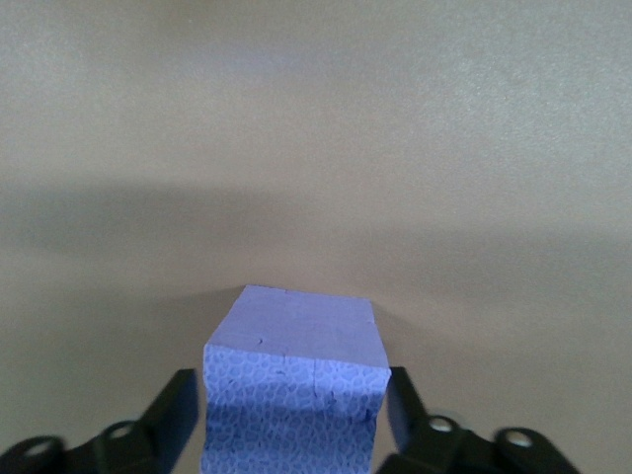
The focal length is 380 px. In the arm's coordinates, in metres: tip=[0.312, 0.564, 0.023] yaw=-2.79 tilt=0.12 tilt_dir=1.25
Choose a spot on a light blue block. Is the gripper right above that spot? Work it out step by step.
Light blue block: pixel (297, 372)
Where the gripper would land: (293, 377)
Gap right in the image ≈ 0.006 m
Gap up in the image ≈ 0.023 m
Image right, in the arm's axes = (cos(yaw), sin(yaw)) = (cos(-2.79), sin(-2.79)) = (-0.939, -0.344)
Image up, in the arm's axes = (-sin(yaw), cos(yaw)) = (0.344, -0.939)
Move = gap right * image right + gap up * image up = 0.006 * (-0.939, -0.344) + 0.023 * (0.344, -0.939) = (0.002, -0.024) m
Goal = tip + move = (0.312, 0.564) + (0.002, -0.024) = (0.314, 0.540) m
Length of the move = sqrt(0.002^2 + (-0.024)^2) = 0.024 m
Lined up (within 0.02 m)? 0.024 >= 0.02, so no
